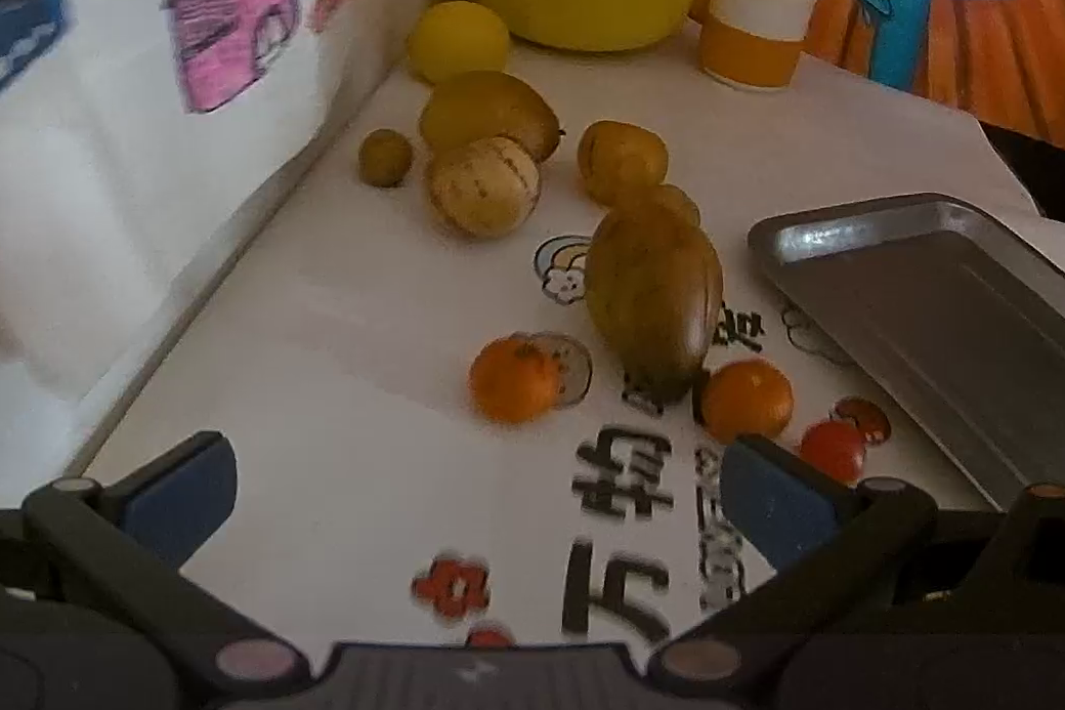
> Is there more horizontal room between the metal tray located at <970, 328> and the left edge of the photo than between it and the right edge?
Yes.
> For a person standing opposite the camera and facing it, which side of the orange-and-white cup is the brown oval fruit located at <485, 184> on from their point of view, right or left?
Right.
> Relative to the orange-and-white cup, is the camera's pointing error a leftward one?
Yes.
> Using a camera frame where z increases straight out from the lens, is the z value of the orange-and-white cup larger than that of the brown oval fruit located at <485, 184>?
Yes.
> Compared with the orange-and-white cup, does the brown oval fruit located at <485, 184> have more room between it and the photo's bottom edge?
No.
